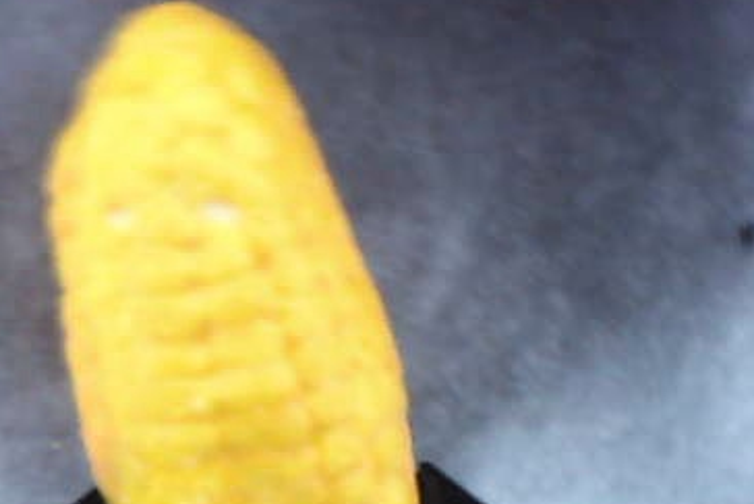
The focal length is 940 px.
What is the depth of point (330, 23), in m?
0.130
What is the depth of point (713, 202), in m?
0.144
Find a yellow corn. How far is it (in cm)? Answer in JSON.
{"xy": [233, 349], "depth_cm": 10.2}
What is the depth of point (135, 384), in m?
0.104
